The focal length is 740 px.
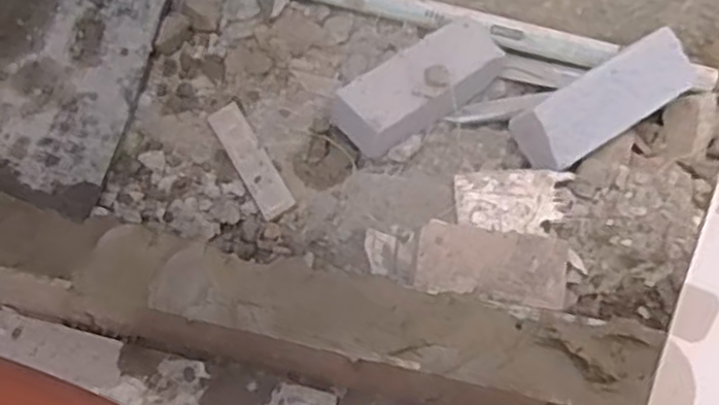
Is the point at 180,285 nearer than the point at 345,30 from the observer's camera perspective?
Yes

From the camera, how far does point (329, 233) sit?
81.7cm

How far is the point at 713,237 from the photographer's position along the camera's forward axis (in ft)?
1.151

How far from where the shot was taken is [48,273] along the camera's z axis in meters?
0.632

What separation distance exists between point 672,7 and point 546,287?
1.209 feet

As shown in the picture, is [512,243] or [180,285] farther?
[512,243]

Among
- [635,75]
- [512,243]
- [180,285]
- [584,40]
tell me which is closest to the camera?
[180,285]

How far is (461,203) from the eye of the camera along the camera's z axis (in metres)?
0.814

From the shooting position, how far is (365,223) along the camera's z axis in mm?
821

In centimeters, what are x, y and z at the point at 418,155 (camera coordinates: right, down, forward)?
(6.4, -5.1, 85.8)

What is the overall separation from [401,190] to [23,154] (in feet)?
1.406

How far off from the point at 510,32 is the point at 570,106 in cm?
15.2

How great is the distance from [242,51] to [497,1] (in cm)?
31.1

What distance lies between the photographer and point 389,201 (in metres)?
0.834

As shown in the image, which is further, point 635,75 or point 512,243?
point 635,75

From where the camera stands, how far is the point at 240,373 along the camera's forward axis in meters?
0.679

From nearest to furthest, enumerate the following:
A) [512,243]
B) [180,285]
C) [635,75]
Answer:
[180,285]
[512,243]
[635,75]

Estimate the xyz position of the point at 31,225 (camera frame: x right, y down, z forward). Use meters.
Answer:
(-0.306, 0.021, 0.666)

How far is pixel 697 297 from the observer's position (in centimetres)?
34.9

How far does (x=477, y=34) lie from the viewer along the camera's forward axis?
34.69 inches

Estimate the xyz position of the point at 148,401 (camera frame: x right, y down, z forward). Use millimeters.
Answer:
(-196, 184, 657)

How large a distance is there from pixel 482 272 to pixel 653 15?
0.383m

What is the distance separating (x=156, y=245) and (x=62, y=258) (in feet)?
0.277
